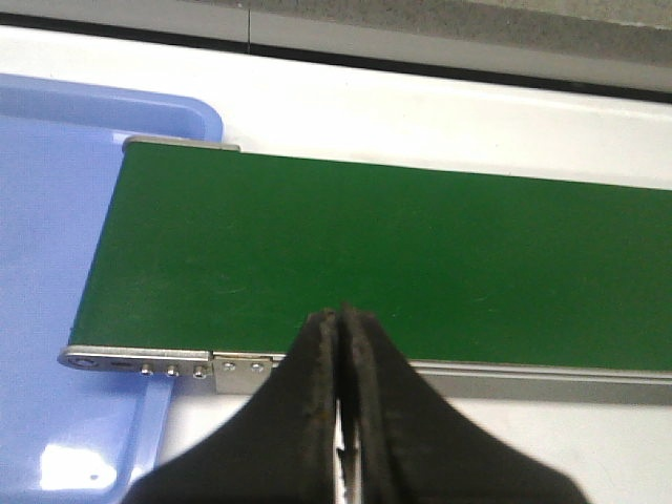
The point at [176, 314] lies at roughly 297 millimeters from the camera.
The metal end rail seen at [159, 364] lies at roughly 285 millimeters from the camera.
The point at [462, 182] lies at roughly 385 millimeters from the camera.
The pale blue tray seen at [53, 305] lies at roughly 356 millimeters from the camera.
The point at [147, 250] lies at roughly 318 millimeters from the camera.
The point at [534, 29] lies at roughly 502 millimeters from the camera.
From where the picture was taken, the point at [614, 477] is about 339 millimeters away.
